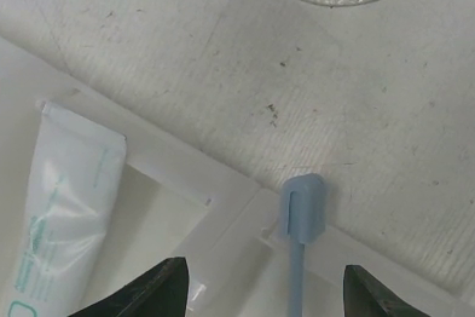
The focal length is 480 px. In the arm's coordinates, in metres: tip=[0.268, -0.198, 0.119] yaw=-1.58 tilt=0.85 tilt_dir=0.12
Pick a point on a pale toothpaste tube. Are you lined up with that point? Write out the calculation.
Pale toothpaste tube: pixel (79, 159)
Going straight down, the gripper lands at: (289, 252)
Offset right in the image ≈ -0.099 m
Offset up in the image ≈ 0.040 m
Image right, in the arm's axes = (cos(yaw), sin(yaw)) = (cos(-1.58), sin(-1.58)) = (-0.009, -1.000)
Image up, in the arm's axes = (-sin(yaw), cos(yaw)) = (1.000, -0.009)
Move = offset right × image right + offset up × image up = -0.099 × (-0.009, -1.000) + 0.040 × (1.000, -0.009) = (0.041, 0.099) m
New position = tip + move = (0.268, -0.198) + (0.041, 0.099) = (0.309, -0.099) m
Distance to move = √(0.041² + 0.099²) = 0.107 m
Lined up (within 0.02 m)? 0.107 ≥ 0.02, so no
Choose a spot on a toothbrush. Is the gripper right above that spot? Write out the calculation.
Toothbrush: pixel (301, 207)
Going straight down, the gripper lands at: (289, 252)
Offset right in the image ≈ 0.005 m
Offset up in the image ≈ 0.019 m
Image right, in the arm's axes = (cos(yaw), sin(yaw)) = (cos(-1.58), sin(-1.58)) = (-0.009, -1.000)
Image up, in the arm's axes = (-sin(yaw), cos(yaw)) = (1.000, -0.009)
Move = offset right × image right + offset up × image up = 0.005 × (-0.009, -1.000) + 0.019 × (1.000, -0.009) = (0.019, -0.005) m
New position = tip + move = (0.268, -0.198) + (0.019, -0.005) = (0.287, -0.203) m
Distance to move = √(0.019² + (-0.005)²) = 0.01965 m
Lined up (within 0.02 m)? 0.01965 < 0.02, so yes
